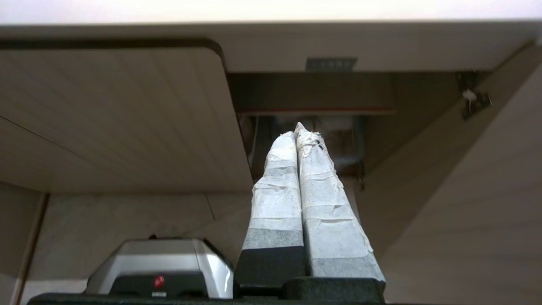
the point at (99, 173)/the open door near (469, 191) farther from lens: The point at (99, 173)
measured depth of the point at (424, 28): 29.5 centimetres
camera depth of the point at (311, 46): 33.0 centimetres
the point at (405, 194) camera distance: 69.7 centimetres
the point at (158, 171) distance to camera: 81.4 centimetres
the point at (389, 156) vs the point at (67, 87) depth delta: 37.9 centimetres
